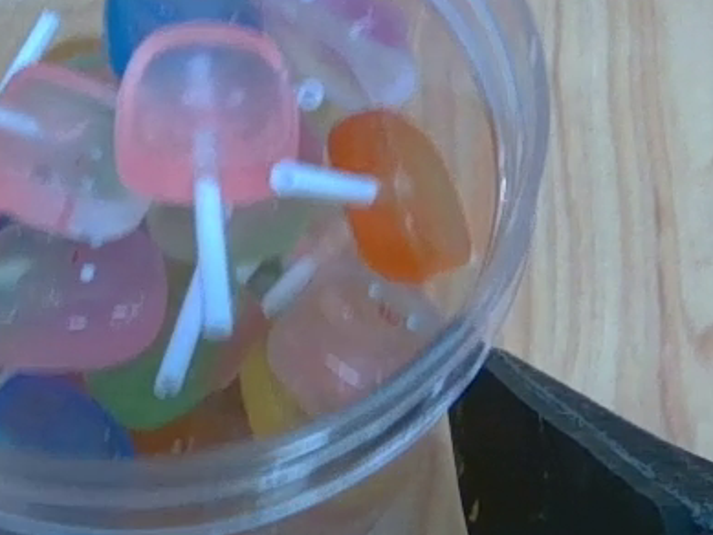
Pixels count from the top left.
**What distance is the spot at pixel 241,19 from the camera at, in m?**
0.138

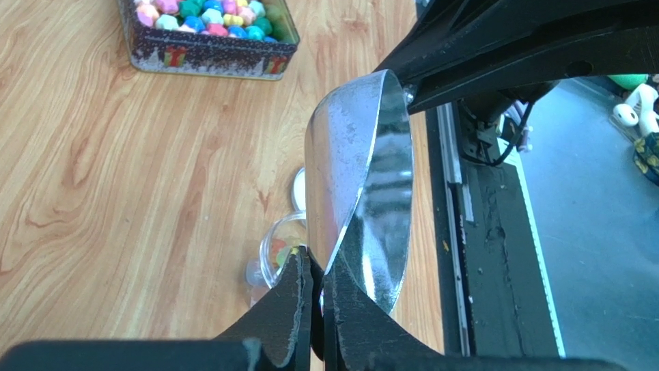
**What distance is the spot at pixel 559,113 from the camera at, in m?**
0.810

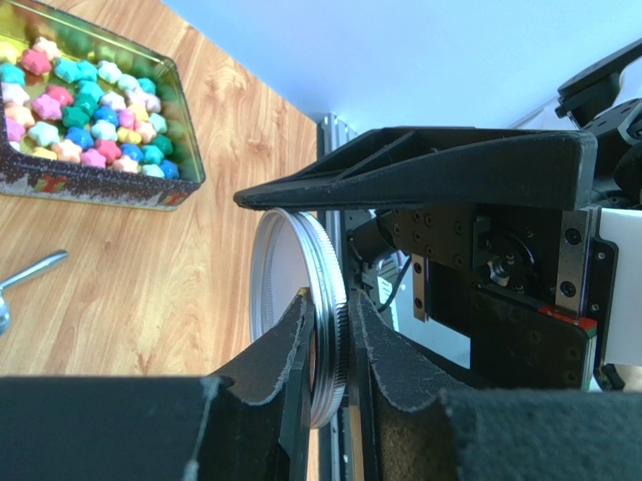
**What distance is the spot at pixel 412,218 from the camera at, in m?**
0.207

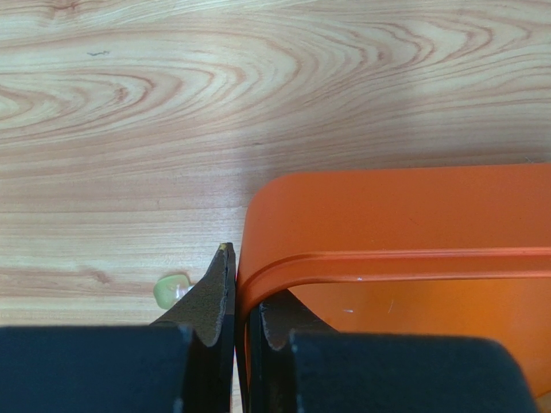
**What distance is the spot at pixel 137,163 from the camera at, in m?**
0.219

